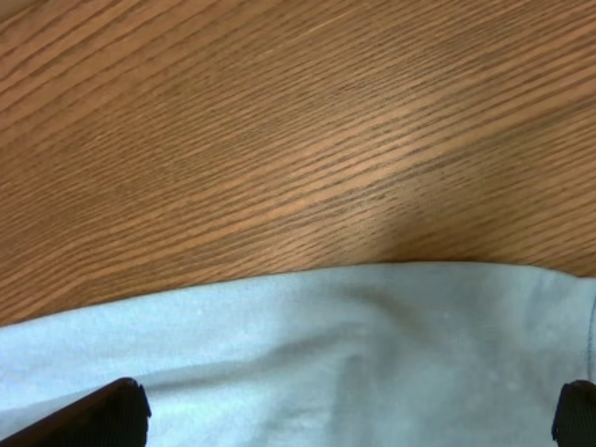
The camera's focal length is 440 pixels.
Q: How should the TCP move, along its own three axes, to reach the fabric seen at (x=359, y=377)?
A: 0.4 centimetres to the right, 8.6 centimetres down, 10.5 centimetres forward.
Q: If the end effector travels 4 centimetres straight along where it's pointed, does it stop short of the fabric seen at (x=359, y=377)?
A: Yes.
